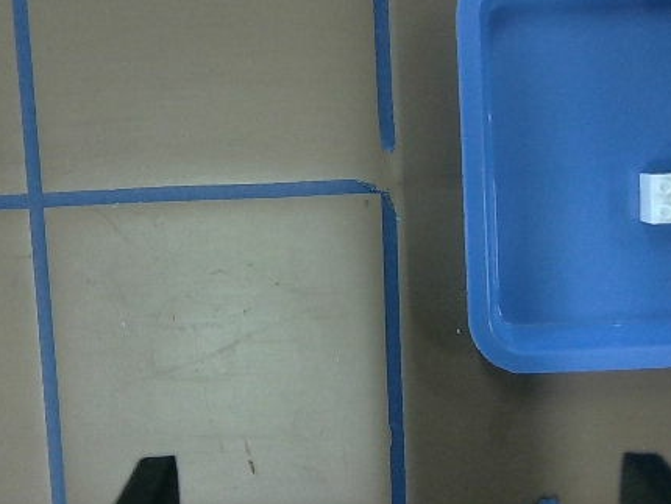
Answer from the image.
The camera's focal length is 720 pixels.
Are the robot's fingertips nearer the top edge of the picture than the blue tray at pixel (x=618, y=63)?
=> no
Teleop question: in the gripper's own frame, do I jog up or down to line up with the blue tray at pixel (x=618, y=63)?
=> up
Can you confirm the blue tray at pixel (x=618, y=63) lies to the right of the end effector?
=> yes
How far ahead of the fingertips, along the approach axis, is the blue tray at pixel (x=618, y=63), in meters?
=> 0.333 m
